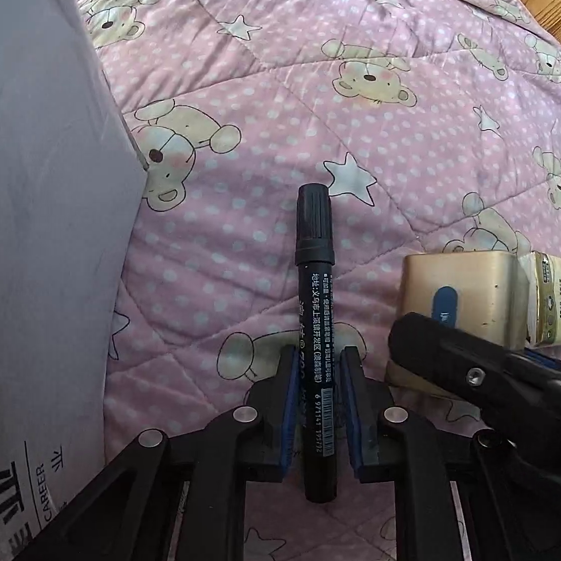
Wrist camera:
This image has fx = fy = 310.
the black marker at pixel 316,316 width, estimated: 1.3 centimetres
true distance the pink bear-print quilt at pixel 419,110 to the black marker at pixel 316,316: 13.9 centimetres
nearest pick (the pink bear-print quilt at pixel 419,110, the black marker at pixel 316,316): the black marker
